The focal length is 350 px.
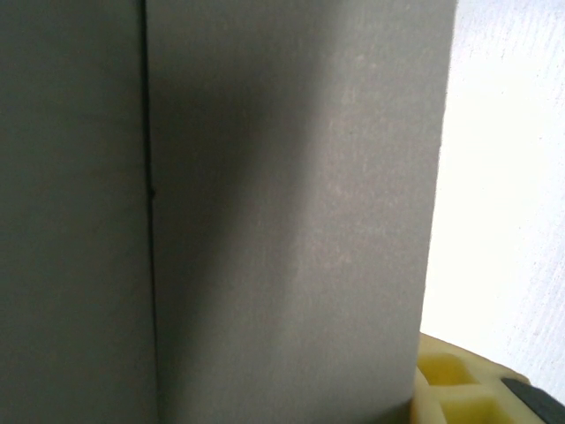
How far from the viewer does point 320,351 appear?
54 mm

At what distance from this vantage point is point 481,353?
6.31 inches

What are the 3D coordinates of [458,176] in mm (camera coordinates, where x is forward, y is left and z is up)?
(148, -77, 15)

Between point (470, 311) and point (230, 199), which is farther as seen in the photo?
point (470, 311)

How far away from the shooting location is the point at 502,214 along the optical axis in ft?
0.49

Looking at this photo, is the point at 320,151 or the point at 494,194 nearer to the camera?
the point at 320,151

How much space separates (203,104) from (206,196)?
0.01 metres

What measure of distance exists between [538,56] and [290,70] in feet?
0.47

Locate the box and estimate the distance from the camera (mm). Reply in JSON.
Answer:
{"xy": [291, 222], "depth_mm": 50}

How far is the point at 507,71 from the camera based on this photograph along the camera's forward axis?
0.14 meters

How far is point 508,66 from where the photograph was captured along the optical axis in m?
0.14

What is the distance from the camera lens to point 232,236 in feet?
0.16

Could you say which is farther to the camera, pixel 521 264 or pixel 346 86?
pixel 521 264

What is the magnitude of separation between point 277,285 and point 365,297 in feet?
0.04

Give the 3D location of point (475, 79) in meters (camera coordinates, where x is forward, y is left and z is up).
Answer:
(0.141, -0.080, 0.054)

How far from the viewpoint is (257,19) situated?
0.04 metres

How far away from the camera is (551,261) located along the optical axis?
151 millimetres
